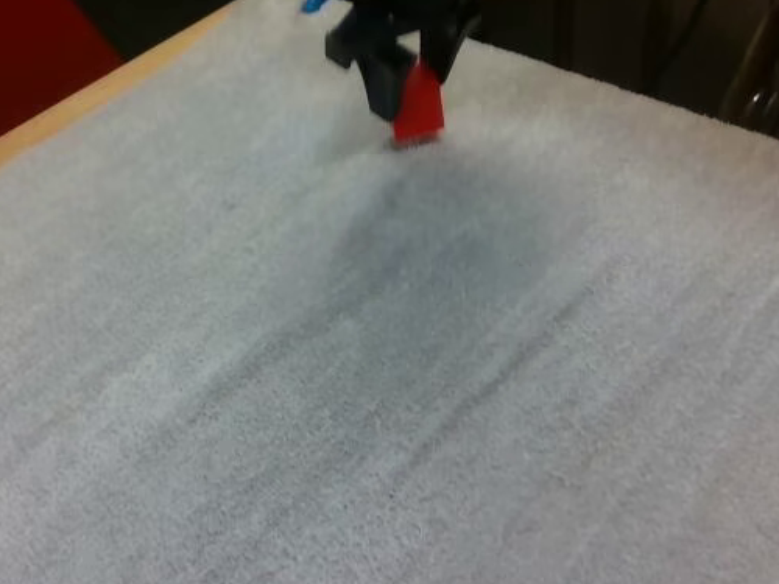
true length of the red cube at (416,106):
6 cm
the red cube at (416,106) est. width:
3 cm
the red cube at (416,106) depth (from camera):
63 cm
